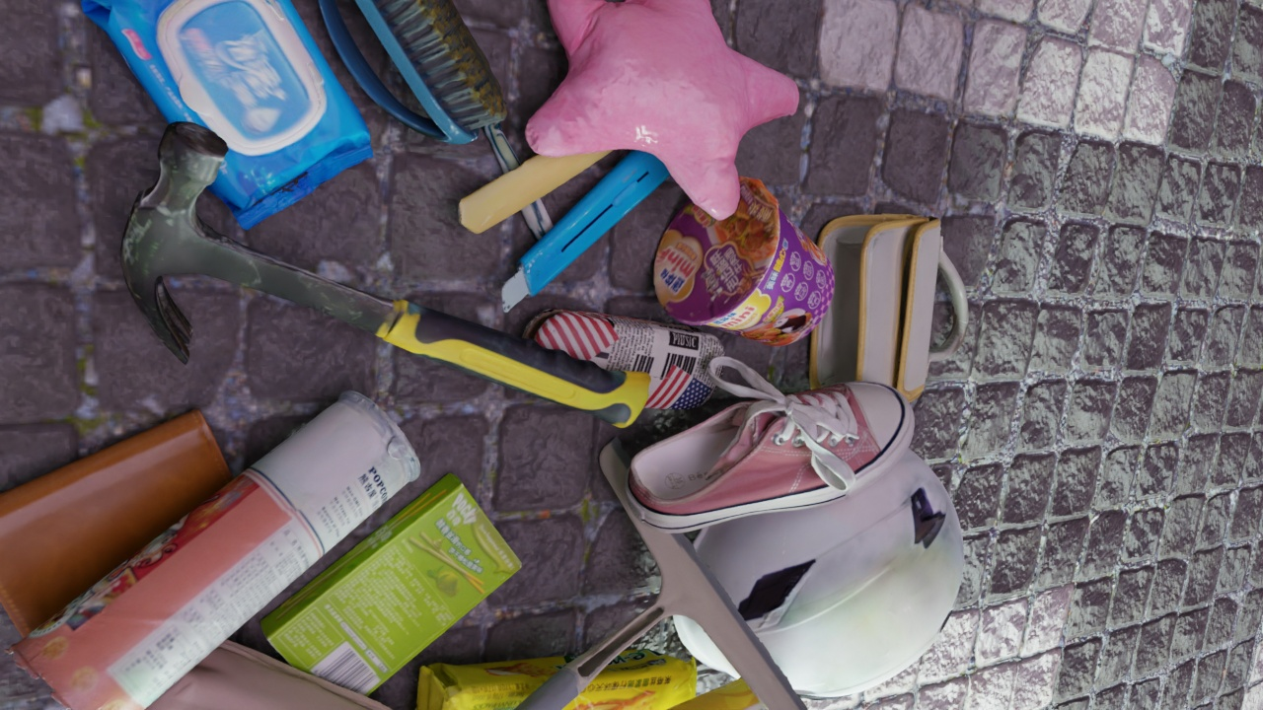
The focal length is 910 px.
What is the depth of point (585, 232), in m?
0.614
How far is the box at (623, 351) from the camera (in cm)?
66.2
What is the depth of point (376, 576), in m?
0.604
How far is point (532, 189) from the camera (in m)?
0.589
